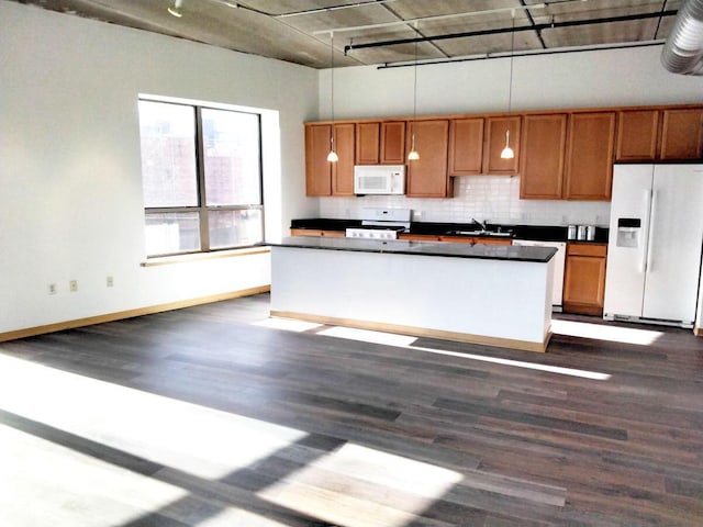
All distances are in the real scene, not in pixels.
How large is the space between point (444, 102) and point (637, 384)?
4692 mm

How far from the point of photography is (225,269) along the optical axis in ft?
23.4

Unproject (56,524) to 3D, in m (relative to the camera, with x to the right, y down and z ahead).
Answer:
(-1.32, 1.17, 2.42)

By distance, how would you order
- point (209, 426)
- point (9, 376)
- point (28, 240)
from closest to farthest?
point (209, 426) < point (9, 376) < point (28, 240)

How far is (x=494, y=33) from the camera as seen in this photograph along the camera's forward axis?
601 cm

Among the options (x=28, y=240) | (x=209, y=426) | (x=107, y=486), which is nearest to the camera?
(x=107, y=486)

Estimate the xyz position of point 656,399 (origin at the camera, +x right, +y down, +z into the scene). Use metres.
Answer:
(2.17, 0.97, 3.86)

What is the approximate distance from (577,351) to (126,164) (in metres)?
5.05

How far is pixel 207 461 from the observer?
2.97 metres

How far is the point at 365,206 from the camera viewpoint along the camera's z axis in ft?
26.7

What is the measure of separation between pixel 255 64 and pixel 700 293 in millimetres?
5916

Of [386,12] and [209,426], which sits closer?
[209,426]

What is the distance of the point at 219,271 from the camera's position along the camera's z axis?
23.2 ft

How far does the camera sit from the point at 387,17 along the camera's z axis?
5.51m

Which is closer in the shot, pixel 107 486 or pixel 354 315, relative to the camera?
pixel 107 486

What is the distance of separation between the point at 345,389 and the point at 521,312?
1915 millimetres

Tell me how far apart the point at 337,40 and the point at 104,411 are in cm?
493

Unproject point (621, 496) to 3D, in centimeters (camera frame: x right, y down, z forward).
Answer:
(132, 114, 264)

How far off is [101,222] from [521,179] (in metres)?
4.94

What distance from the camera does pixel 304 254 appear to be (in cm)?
598

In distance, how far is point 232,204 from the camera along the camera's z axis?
7500 millimetres

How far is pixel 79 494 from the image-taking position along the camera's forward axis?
2652mm
